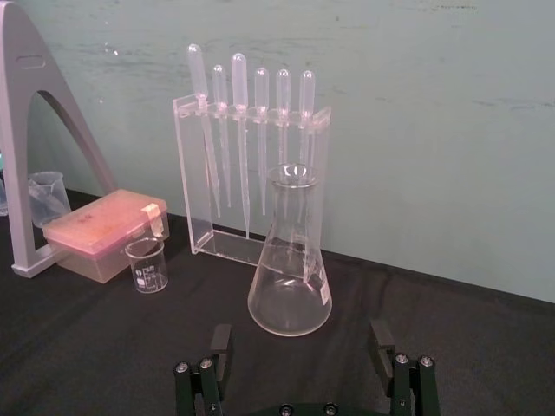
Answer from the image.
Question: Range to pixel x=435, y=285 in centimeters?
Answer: 38.6 centimeters.

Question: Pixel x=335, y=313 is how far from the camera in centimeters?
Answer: 34.8 centimeters.

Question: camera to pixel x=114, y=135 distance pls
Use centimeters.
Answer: 86.4 centimeters.

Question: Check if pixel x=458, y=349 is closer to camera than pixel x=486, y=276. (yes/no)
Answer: Yes.

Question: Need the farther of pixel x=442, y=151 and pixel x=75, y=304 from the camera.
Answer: Pixel x=442, y=151.

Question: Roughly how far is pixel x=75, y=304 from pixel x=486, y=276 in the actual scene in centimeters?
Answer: 66.2 centimeters.

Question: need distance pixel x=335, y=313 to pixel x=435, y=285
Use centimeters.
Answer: 12.8 centimeters.

